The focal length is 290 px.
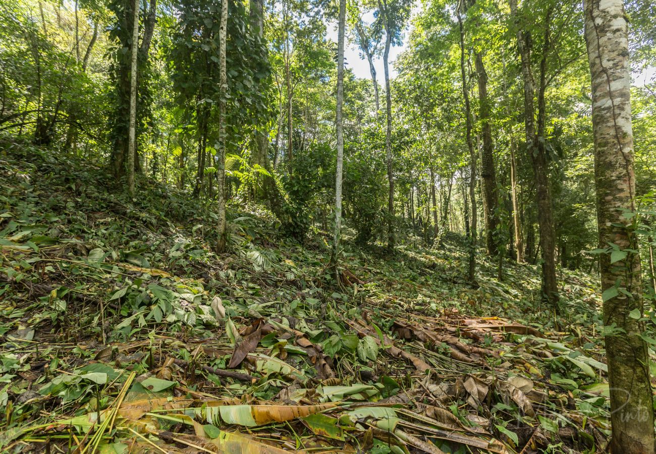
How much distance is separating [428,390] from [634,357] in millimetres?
1359

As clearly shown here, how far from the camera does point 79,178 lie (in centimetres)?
609

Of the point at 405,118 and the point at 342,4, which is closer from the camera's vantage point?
the point at 342,4

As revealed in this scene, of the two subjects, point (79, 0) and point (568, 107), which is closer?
point (79, 0)

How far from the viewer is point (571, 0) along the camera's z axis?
5.92m

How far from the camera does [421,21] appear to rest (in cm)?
1167

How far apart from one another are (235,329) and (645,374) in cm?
309

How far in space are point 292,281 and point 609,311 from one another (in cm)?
402

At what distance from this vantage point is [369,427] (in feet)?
6.15

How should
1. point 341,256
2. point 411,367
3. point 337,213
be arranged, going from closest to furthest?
point 411,367
point 337,213
point 341,256

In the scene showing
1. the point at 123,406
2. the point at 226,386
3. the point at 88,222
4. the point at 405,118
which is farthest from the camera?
the point at 405,118

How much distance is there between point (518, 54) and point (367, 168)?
505cm

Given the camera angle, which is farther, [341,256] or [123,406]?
[341,256]

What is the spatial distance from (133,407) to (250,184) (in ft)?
25.8

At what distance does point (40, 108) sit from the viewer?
7.29 m

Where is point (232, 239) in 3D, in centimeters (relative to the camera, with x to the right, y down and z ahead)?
(-186, 25, 568)

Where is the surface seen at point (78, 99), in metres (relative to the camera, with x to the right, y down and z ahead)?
(-6.28, -3.21, 7.34)

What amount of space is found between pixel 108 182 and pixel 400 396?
23.0ft

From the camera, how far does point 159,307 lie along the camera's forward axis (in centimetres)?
299

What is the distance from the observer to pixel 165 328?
2.86 m

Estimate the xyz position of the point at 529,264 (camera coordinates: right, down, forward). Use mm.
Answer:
(9266, 1709, 13445)

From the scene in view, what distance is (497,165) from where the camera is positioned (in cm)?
1588

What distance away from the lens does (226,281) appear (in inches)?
167
